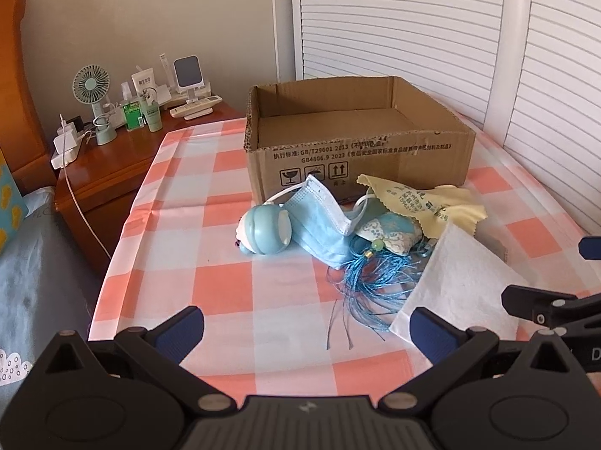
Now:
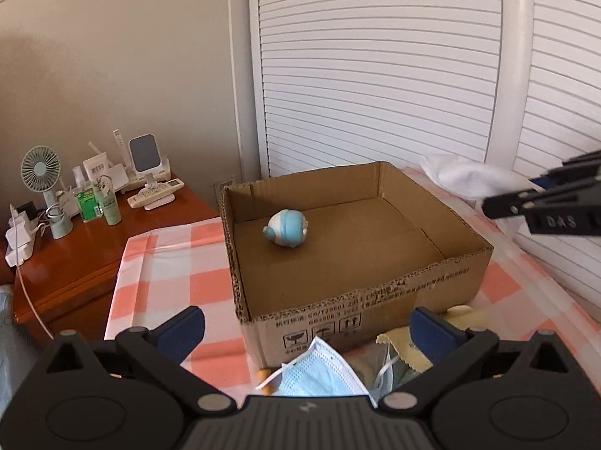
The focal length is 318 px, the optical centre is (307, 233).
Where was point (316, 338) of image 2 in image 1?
[308, 177]
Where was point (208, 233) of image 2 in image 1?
[236, 126]
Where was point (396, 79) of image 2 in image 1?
[417, 15]
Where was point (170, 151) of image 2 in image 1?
[212, 75]
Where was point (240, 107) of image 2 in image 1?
[280, 41]
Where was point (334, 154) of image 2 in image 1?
hidden
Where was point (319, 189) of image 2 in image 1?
[336, 94]
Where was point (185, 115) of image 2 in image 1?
[228, 46]
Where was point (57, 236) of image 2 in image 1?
[101, 143]
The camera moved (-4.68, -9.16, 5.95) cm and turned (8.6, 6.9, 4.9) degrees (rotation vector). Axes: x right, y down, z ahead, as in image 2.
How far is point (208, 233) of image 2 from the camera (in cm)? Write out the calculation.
Match in image 1: (236, 126)
Lens distortion: too large to triangulate
Estimated depth: about 44.8 cm
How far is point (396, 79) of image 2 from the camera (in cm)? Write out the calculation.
Match in image 1: (417, 15)
Lens distortion: too large to triangulate
Estimated depth: about 55.6 cm
